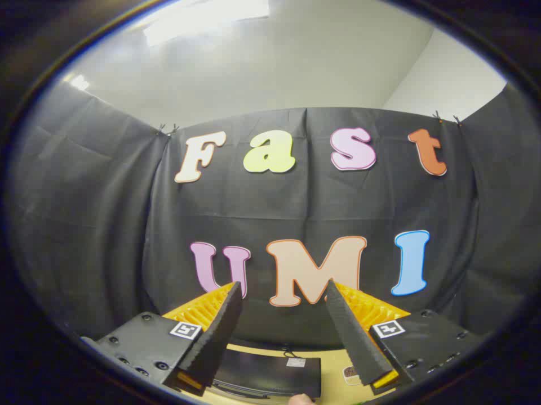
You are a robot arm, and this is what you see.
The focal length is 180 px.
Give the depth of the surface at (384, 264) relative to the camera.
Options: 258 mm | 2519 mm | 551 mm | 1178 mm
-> 551 mm
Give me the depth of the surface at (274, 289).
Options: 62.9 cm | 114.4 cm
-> 62.9 cm
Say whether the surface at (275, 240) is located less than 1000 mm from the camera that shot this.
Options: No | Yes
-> Yes
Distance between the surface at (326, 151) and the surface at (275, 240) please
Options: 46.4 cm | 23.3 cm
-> 46.4 cm
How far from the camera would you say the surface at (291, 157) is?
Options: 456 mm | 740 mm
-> 740 mm
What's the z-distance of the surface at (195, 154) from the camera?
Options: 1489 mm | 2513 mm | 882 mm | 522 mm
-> 882 mm
